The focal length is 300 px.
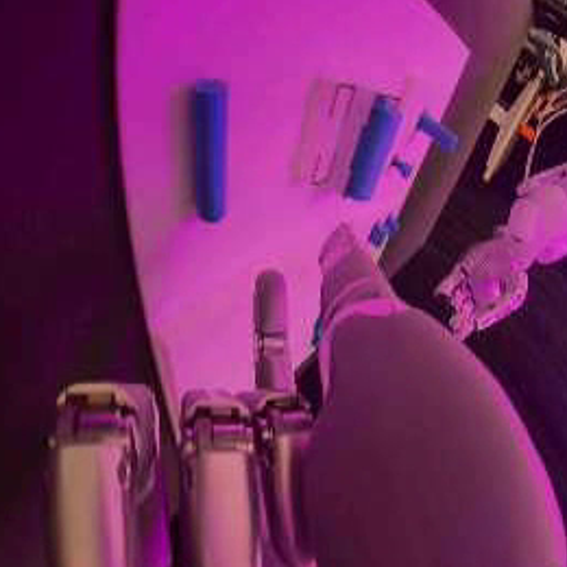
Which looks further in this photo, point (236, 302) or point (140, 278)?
point (236, 302)

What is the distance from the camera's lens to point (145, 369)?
0.588ft

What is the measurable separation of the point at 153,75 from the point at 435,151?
0.434 m

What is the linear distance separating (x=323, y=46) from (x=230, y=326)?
0.165 m

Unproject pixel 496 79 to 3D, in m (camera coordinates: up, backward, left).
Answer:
(0.362, -0.463, -0.408)

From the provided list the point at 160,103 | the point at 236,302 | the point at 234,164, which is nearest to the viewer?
the point at 160,103

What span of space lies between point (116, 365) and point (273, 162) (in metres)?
0.130

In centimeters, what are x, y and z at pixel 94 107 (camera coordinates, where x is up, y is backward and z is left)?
(5.2, -9.1, 6.8)

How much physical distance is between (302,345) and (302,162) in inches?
9.33

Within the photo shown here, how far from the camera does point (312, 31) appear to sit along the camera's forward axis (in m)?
0.138

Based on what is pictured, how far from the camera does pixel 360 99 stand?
0.575 ft

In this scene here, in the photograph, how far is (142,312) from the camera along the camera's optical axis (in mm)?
155

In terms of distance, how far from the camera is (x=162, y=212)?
0.437 feet

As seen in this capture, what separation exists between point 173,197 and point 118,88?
4.9cm

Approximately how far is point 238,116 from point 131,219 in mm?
62

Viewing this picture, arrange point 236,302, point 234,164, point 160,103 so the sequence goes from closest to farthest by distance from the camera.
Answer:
point 160,103
point 234,164
point 236,302

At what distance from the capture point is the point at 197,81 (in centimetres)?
11.3

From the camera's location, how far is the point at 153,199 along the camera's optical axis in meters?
0.126

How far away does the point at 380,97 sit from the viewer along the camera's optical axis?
0.182 meters

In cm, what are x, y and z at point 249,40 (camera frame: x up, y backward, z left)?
(8.7, -11.9, 1.7)

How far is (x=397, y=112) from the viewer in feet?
0.614

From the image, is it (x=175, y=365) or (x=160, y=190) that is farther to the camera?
(x=175, y=365)

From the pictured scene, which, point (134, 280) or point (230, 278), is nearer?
point (134, 280)
